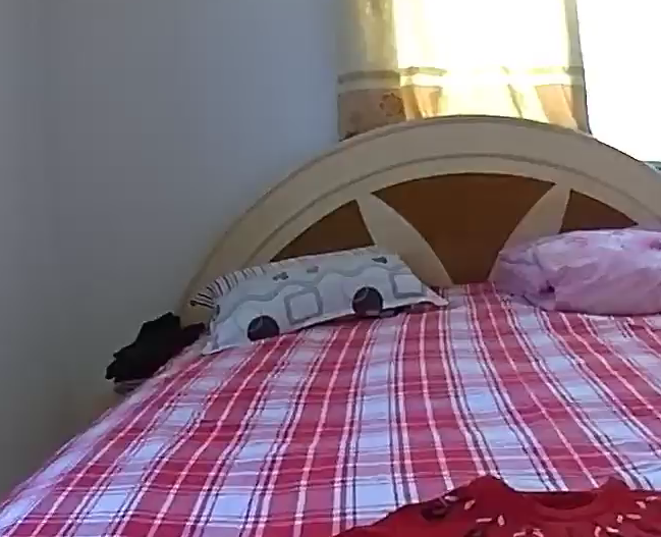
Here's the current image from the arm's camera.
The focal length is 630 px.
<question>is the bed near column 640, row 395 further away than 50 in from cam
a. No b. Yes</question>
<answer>a</answer>
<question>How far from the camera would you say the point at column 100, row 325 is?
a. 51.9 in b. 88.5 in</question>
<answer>b</answer>
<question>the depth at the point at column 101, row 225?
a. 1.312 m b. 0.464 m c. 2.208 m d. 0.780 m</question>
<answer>c</answer>
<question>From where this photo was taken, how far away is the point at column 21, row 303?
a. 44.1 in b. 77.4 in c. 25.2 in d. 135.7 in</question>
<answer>b</answer>
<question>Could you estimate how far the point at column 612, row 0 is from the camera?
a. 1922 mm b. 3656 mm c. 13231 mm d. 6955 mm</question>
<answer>a</answer>
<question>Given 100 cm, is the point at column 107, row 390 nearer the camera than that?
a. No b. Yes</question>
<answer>a</answer>
